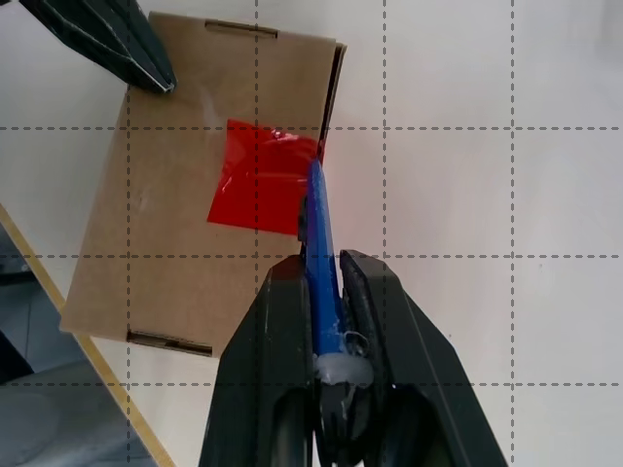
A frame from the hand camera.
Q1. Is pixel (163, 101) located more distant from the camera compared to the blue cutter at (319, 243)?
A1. Yes

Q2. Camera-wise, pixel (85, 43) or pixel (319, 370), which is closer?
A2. pixel (319, 370)

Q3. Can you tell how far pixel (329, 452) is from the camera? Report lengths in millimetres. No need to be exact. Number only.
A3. 60

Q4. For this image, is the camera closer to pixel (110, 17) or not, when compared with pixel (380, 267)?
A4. No

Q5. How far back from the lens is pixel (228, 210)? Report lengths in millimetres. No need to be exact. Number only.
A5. 143

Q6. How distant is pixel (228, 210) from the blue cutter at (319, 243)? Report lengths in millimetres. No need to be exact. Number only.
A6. 61

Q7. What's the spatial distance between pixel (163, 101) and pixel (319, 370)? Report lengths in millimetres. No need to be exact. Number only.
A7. 130

